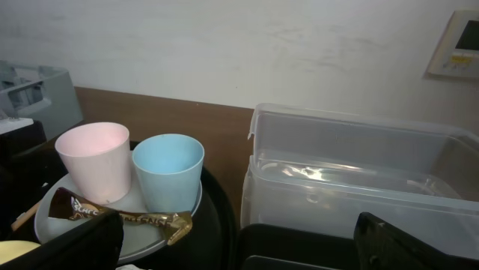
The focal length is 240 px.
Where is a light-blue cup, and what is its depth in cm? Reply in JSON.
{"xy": [168, 154], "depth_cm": 30.4}
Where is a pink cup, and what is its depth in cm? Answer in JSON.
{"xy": [92, 146], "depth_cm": 31.1}
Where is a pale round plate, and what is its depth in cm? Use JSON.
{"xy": [144, 241], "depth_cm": 26.0}
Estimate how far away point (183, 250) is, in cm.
26.5
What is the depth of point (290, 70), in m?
0.575
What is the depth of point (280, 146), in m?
0.424
